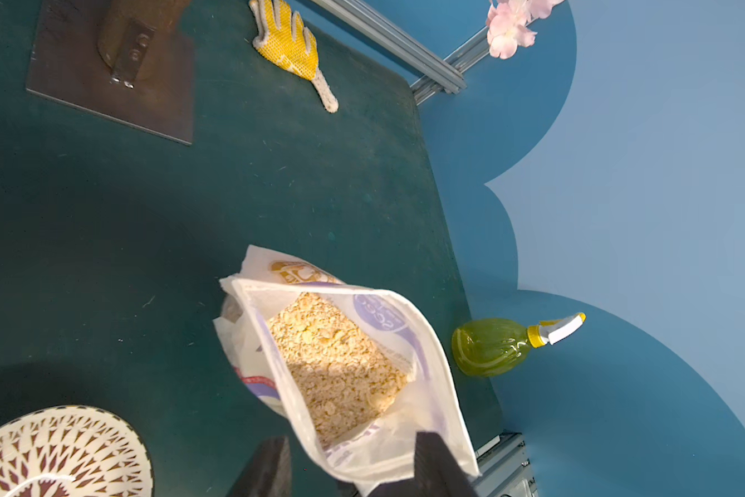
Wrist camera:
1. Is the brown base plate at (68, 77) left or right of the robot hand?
left
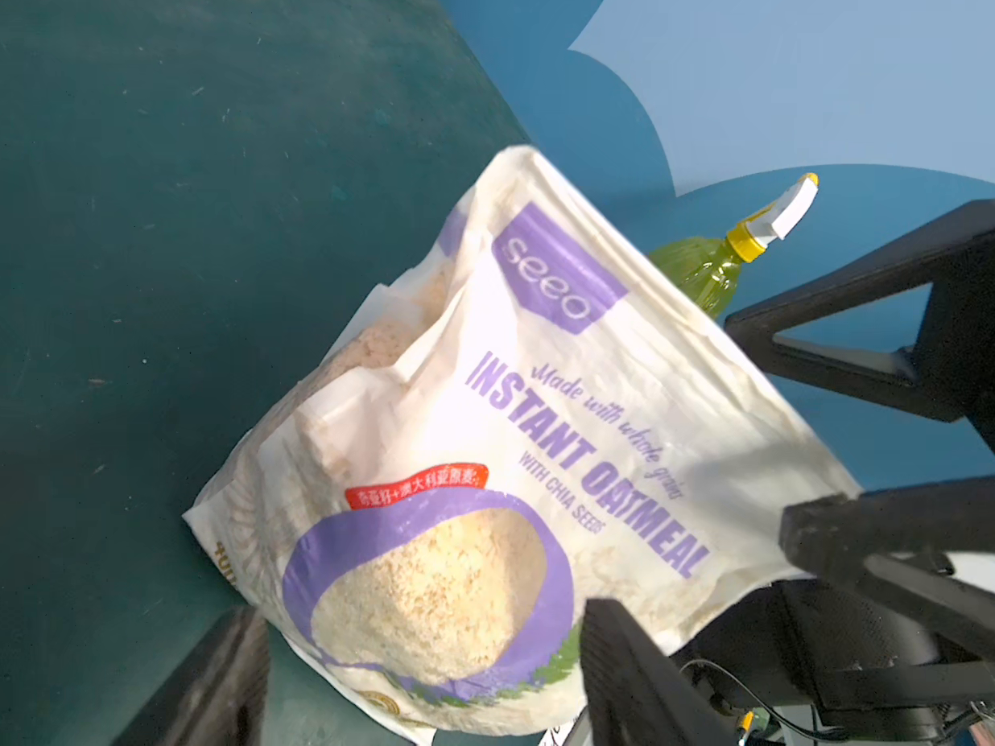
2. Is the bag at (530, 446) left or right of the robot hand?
right
